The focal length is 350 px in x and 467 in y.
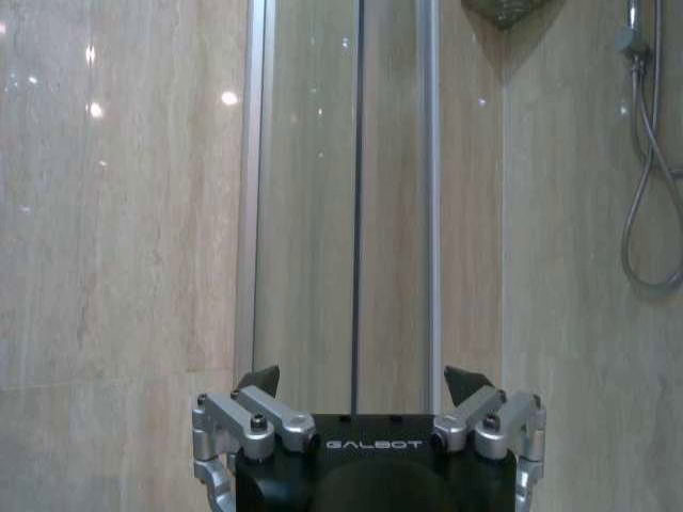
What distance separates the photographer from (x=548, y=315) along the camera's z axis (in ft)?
3.319

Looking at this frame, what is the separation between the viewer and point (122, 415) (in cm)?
60.3

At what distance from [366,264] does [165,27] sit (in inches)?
22.18

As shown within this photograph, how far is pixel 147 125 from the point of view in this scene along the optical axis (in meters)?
0.639

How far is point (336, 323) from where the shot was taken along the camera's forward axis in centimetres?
43.3

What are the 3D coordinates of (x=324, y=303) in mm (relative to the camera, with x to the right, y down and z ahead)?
(-27, 43, 461)

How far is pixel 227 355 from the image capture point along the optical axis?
0.695 meters

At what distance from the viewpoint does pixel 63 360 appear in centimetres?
56.6

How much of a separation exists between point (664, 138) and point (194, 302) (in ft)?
3.554

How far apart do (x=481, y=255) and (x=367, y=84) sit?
82.1 centimetres

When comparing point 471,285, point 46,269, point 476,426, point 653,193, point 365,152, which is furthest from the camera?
point 471,285

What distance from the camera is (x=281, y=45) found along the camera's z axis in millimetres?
731

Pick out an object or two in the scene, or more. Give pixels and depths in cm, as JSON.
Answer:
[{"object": "beige marble-look tiled wall", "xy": [117, 213], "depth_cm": 61.0}, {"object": "looping silver shower hose", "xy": [645, 191], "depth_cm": 84.3}]

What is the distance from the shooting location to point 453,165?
3.452 feet

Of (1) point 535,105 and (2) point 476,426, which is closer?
(2) point 476,426

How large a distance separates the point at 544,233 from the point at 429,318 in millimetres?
863

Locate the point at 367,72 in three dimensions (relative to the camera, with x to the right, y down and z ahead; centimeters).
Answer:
(2.5, -16.3, 40.5)

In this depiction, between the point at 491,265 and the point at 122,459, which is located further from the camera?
the point at 491,265
